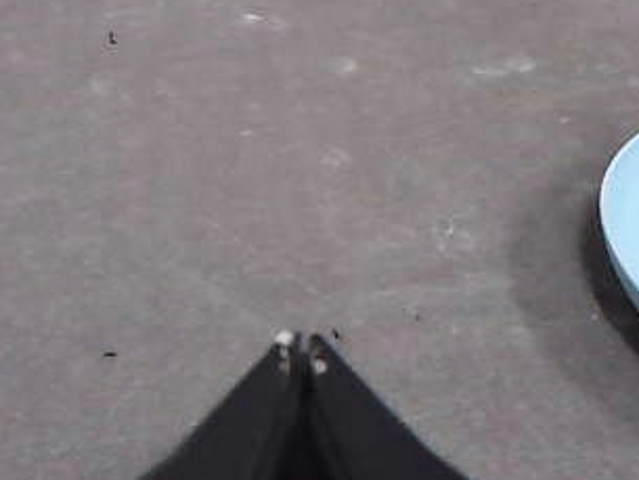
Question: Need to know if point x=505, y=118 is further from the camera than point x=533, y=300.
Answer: Yes

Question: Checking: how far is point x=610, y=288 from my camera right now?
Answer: About 0.330 meters

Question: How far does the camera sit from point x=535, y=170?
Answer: About 0.391 meters

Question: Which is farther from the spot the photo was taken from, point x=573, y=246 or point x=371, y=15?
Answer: Point x=371, y=15

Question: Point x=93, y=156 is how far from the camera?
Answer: About 0.401 meters

